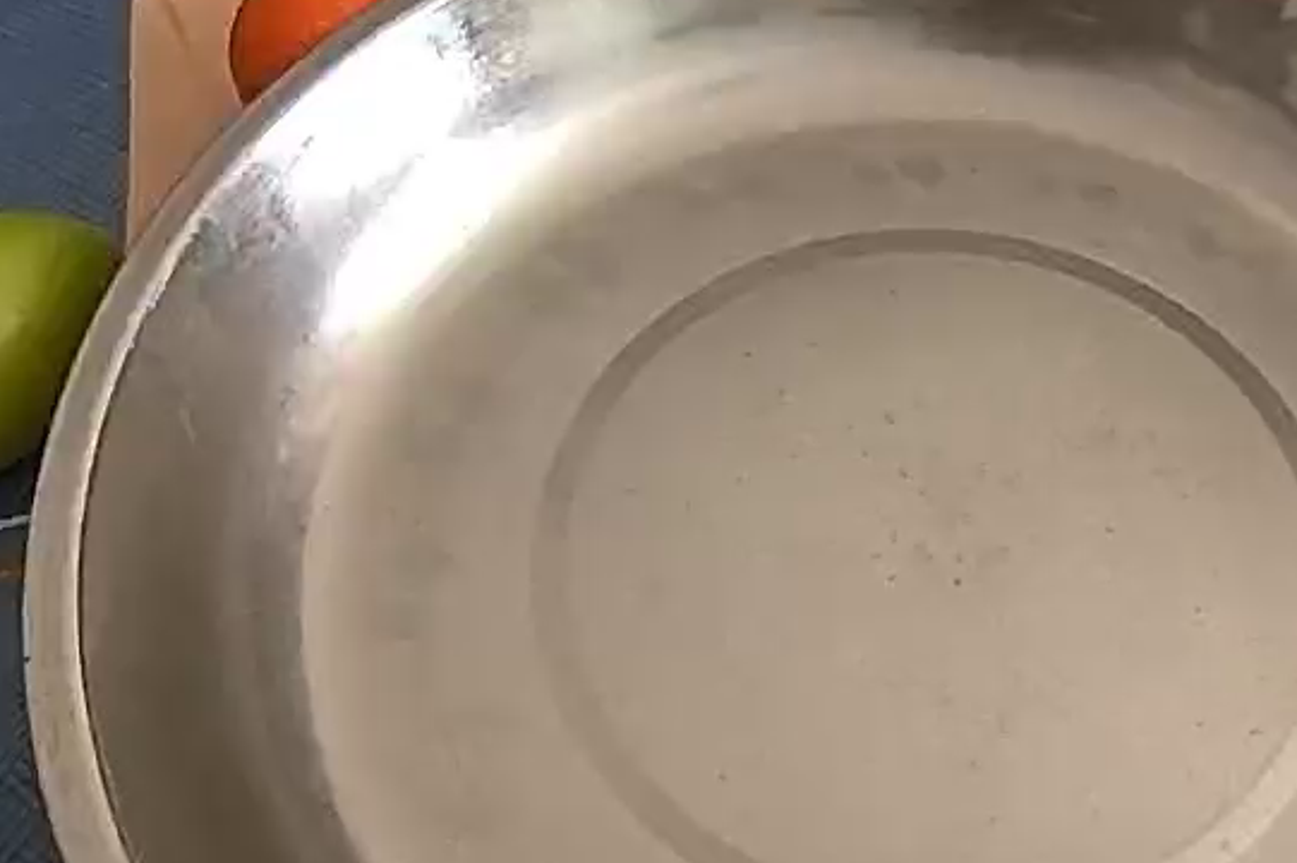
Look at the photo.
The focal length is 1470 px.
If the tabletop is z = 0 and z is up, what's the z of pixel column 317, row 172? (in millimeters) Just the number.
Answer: 23
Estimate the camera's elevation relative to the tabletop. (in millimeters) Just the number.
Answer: 171
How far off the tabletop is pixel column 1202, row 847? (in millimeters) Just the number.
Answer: 0
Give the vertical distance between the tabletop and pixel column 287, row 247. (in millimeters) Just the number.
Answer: 19
